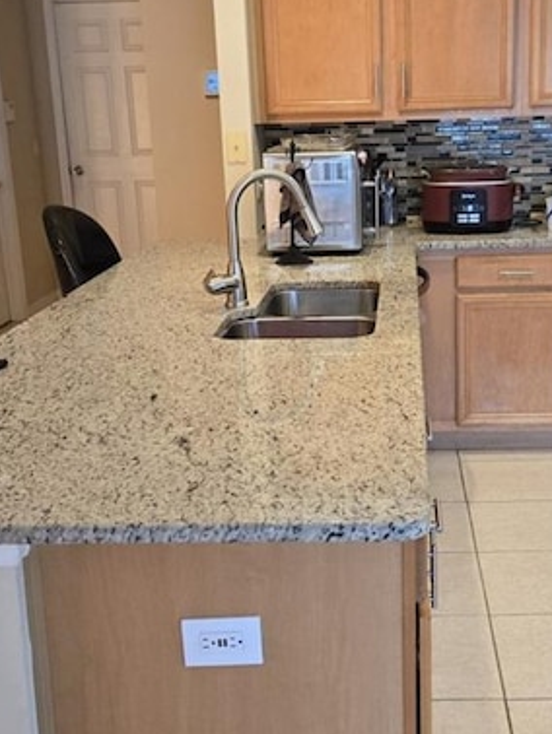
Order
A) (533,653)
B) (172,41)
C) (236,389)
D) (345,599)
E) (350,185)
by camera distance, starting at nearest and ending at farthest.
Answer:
(345,599) < (236,389) < (533,653) < (350,185) < (172,41)

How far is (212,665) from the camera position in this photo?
5.05 feet

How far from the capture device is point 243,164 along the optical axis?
4.07 m

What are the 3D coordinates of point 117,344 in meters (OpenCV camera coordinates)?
(-0.35, -0.05, 2.41)

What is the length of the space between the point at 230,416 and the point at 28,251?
546 centimetres

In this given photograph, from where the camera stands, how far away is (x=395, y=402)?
1.83 metres

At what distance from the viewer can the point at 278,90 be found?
4.18 metres

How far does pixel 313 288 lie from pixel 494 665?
1.18 m

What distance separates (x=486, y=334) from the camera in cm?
399

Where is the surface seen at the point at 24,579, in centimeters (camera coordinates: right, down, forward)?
(-36, 31, 153)

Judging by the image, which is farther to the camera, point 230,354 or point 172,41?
point 172,41

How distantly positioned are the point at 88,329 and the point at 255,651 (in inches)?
48.8

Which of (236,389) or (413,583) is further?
(236,389)

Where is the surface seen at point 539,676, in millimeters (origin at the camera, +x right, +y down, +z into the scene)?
(646, 761, 2486)

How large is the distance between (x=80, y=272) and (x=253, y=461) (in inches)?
88.0

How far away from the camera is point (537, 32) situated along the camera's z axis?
4.00m

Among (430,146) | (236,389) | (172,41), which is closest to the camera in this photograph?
(236,389)

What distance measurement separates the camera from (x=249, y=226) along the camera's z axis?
13.9 feet

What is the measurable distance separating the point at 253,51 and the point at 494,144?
43.0 inches

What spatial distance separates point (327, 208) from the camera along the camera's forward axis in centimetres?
354

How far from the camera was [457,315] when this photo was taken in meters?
3.97

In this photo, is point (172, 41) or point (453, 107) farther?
point (172, 41)

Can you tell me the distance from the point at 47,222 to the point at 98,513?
8.03ft
